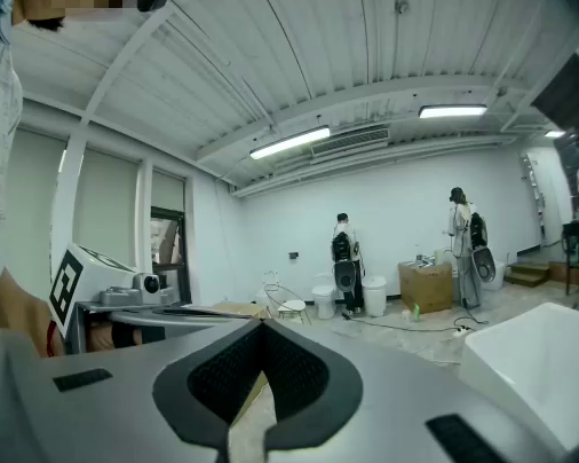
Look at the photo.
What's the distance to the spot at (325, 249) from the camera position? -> roughly 131.3 inches
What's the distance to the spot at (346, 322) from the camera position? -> roughly 90.8 inches
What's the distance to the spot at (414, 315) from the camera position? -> roughly 74.8 inches
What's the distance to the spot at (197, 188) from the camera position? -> roughly 104.4 inches
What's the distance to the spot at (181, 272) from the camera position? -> roughly 94.9 inches
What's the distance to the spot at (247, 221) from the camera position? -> roughly 152.5 inches
